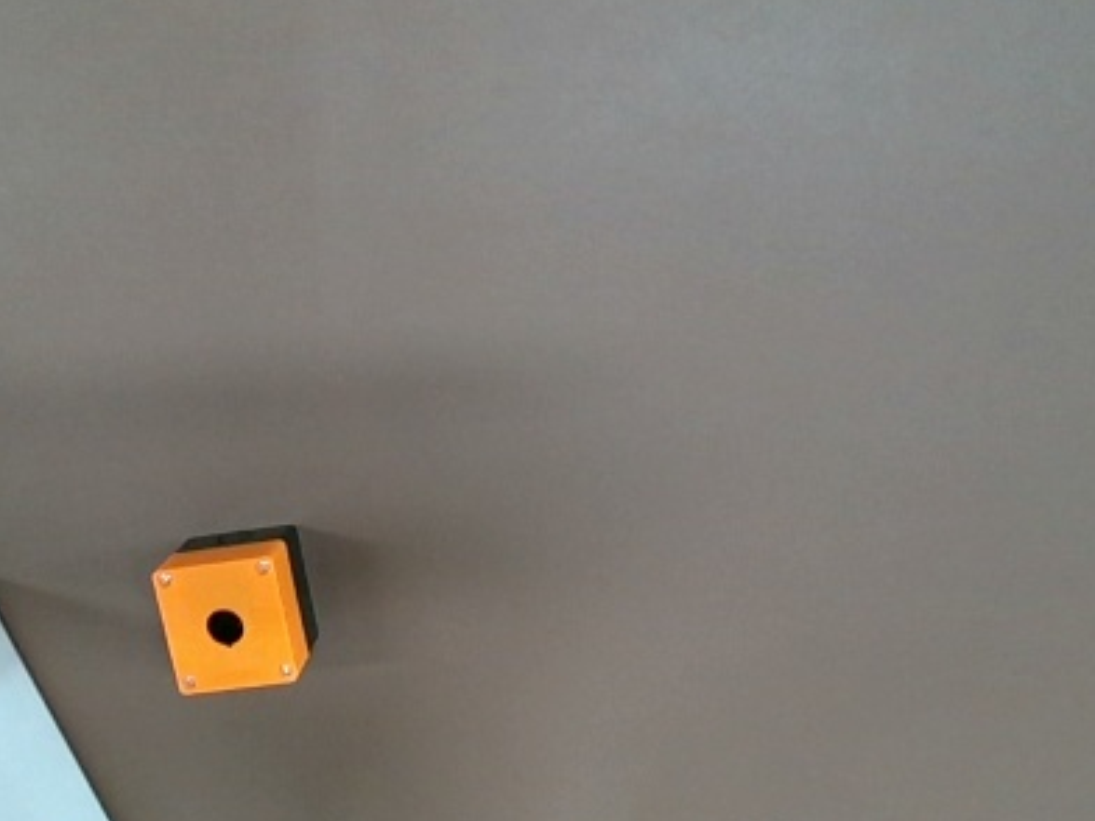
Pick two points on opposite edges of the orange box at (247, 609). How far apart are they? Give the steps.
Physical size ≈ 8.4 cm
Endpoints: (162, 627), (307, 598)
Size in the image = √((307 − 162)² + (627 − 598)²) = 148 px
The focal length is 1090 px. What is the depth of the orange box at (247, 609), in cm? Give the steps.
Depth = focal length × physical size / size in the image = 1090 × 8.4 / 148 = 61.9 cm
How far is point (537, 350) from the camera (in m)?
0.634
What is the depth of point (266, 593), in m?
0.613
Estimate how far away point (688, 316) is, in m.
0.624
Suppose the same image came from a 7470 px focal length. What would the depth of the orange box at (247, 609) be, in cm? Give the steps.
Depth = focal length × physical size / size in the image = 7470 × 8.4 / 148 = 424.0 cm
